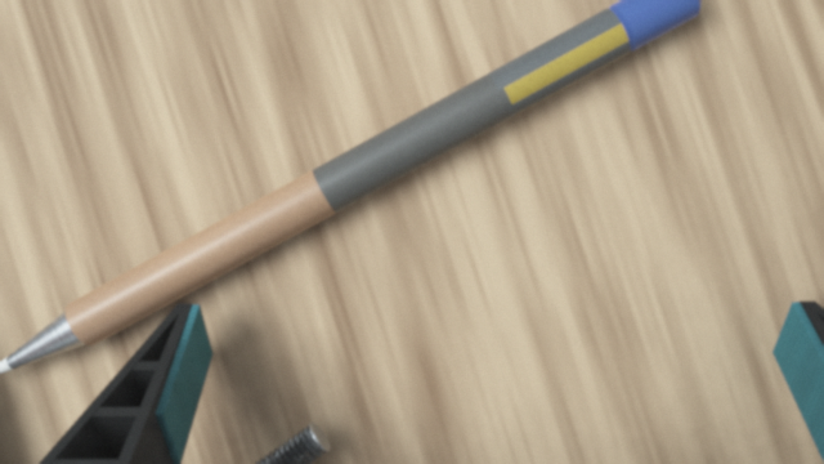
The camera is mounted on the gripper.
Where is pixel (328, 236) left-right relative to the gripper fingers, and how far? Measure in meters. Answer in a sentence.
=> The lateral move that lines the hand up with pixel (328, 236) is 0.03 meters to the left.
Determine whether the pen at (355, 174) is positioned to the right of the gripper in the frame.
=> No
